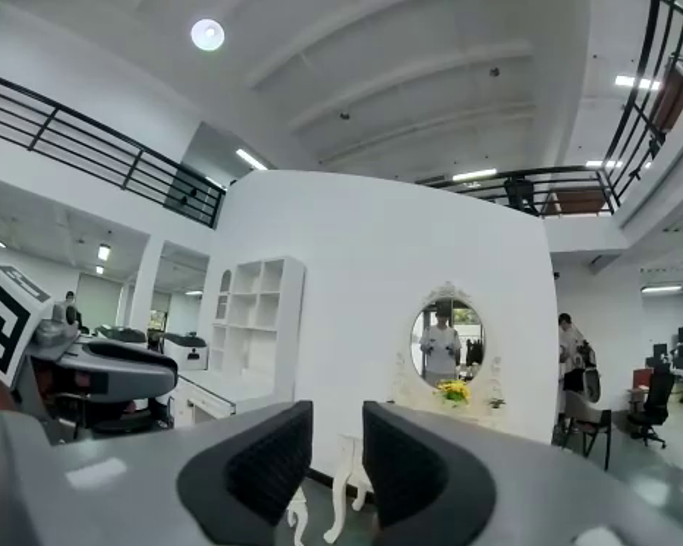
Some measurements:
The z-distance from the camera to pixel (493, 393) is 1.0 m.
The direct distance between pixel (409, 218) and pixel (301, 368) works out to 1.5 m.
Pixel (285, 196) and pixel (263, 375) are 2.0 m apart.
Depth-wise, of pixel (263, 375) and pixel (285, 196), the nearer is pixel (263, 375).
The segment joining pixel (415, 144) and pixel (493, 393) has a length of 5.7 m.
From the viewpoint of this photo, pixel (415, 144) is 5.0 m away.
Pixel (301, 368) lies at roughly 1.8 m from the camera.
